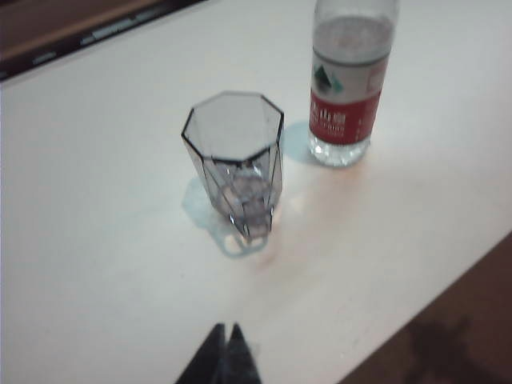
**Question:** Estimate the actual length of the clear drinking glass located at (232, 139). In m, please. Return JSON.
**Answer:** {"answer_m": 0.114}

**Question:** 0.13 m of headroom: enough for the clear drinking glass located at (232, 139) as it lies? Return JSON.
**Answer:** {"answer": true}

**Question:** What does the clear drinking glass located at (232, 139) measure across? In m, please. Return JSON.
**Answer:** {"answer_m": 0.071}

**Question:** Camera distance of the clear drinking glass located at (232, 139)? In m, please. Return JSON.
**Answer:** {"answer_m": 0.330}

